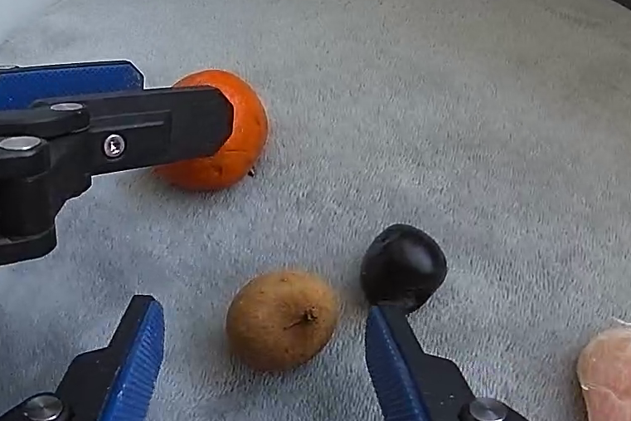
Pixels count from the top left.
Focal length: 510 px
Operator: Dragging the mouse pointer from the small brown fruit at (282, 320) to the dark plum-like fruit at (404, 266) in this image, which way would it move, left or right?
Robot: right
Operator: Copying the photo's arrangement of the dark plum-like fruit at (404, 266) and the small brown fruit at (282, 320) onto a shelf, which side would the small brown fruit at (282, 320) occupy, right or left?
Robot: left
